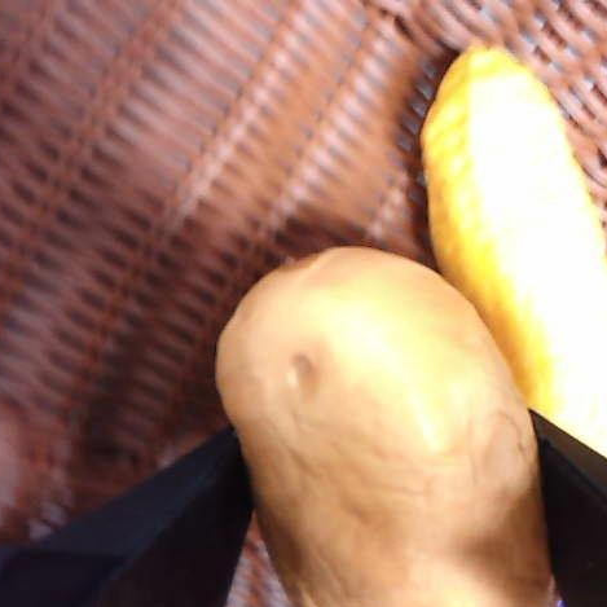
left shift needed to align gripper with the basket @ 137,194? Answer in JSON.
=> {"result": true}
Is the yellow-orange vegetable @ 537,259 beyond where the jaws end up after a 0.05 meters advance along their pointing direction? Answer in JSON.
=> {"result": false}
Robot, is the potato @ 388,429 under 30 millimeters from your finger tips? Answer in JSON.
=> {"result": false}
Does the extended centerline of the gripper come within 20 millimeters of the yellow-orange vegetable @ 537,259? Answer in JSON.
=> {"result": false}
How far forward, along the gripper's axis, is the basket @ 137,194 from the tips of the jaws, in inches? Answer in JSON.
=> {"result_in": 1.3}
